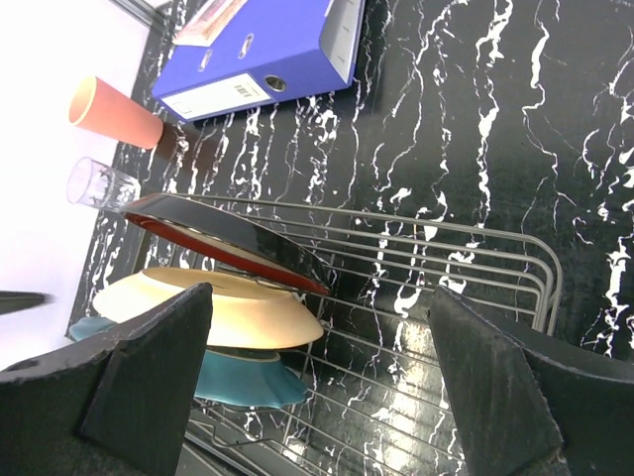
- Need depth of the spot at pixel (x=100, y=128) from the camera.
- 24.1 in
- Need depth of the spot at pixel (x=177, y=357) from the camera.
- 4.5 in
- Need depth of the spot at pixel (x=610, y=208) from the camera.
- 11.3 in
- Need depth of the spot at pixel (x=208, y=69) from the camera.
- 20.0 in
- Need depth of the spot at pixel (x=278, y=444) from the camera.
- 15.8 in
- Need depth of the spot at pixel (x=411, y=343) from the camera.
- 13.8 in
